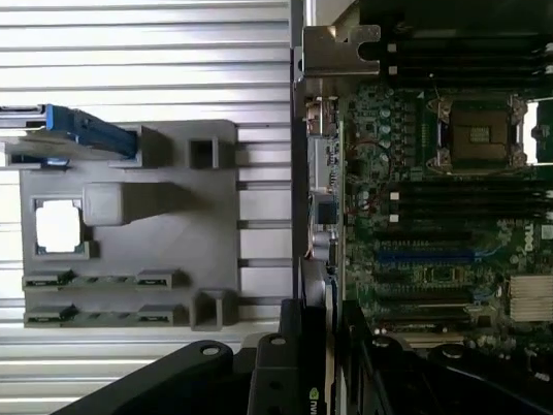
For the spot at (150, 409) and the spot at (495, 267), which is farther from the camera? the spot at (495, 267)
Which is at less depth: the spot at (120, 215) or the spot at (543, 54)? the spot at (120, 215)
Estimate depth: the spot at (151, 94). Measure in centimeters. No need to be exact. 42 cm
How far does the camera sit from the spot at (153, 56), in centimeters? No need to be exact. 41 cm
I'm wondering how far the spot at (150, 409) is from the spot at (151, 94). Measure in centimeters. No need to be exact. 38 cm
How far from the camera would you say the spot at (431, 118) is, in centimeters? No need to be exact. 38 cm
